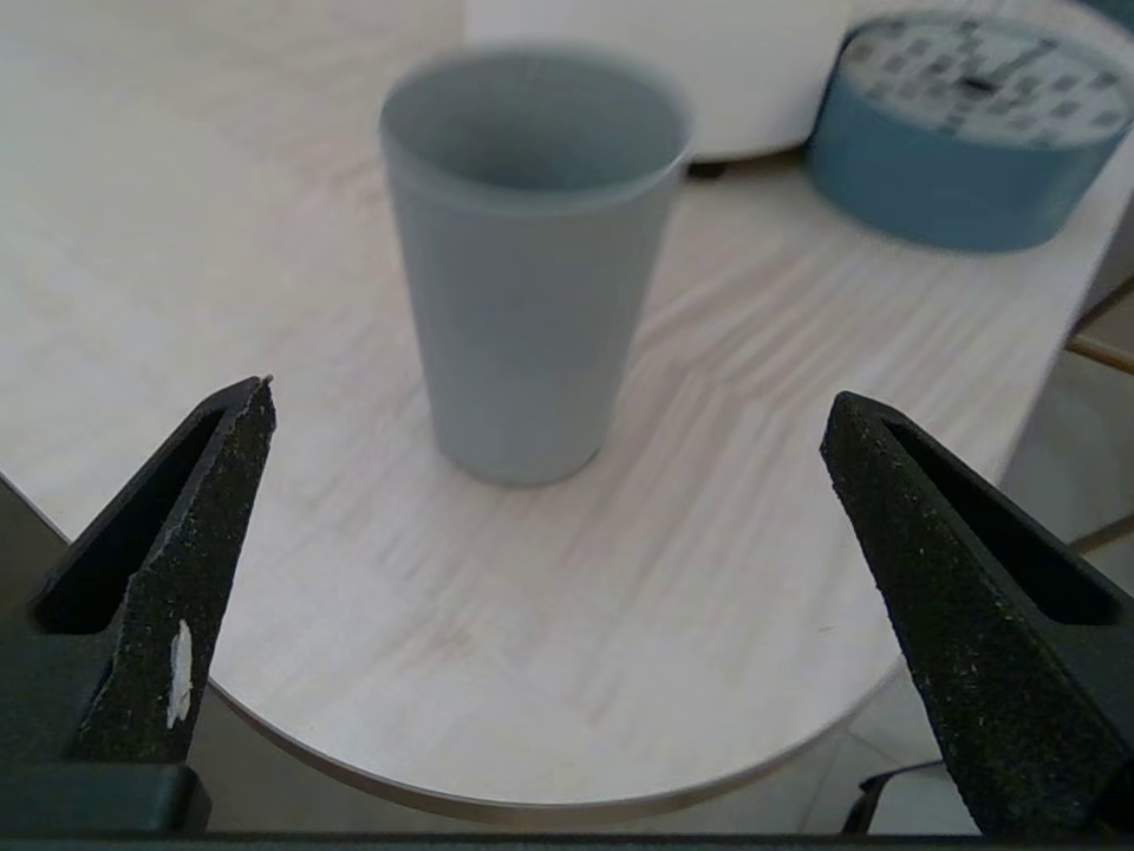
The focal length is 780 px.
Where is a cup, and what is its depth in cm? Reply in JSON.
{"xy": [532, 253], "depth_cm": 19.3}
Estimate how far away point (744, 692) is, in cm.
22.5
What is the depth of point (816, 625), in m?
0.237
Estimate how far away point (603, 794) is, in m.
0.208
